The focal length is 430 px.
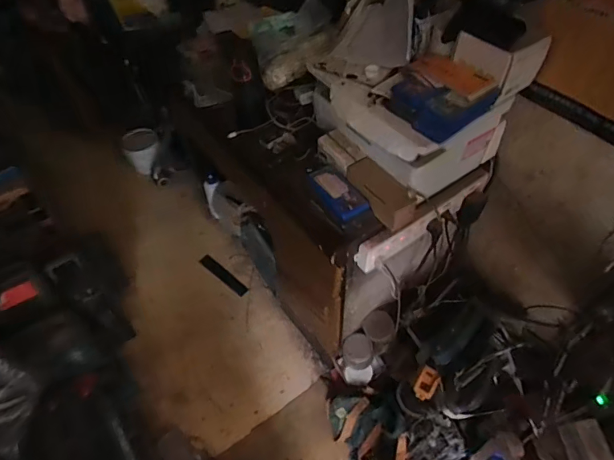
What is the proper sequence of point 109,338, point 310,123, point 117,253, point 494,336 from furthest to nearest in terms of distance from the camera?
point 117,253, point 109,338, point 494,336, point 310,123

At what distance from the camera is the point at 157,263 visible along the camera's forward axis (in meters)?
1.65

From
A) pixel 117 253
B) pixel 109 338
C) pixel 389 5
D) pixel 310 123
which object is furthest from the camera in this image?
pixel 117 253

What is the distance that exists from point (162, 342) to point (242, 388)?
331 mm

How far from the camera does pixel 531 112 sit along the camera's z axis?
0.88 m

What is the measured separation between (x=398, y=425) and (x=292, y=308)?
474 mm

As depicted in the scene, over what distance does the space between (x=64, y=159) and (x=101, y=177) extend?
17.4 cm

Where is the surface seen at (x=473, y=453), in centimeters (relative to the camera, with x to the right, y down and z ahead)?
(41.7, 55.9, 108.5)

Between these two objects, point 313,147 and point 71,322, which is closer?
point 313,147

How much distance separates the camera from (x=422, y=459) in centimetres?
116.8

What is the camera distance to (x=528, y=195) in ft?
3.22

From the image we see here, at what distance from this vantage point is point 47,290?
3.743 ft

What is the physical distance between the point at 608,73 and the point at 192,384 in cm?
134.2

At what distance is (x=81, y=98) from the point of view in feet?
6.08

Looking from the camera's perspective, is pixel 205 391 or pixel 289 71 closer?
pixel 289 71

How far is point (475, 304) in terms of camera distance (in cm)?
114.7

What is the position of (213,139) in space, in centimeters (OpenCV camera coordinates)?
(-24.6, -23.8, 115.0)

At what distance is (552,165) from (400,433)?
0.76 m

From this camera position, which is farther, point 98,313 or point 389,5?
point 98,313

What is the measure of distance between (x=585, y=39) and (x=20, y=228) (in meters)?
1.56

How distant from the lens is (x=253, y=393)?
4.417 ft

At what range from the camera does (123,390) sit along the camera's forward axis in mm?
1212

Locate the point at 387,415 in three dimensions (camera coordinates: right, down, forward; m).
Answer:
(0.212, 0.489, 1.146)
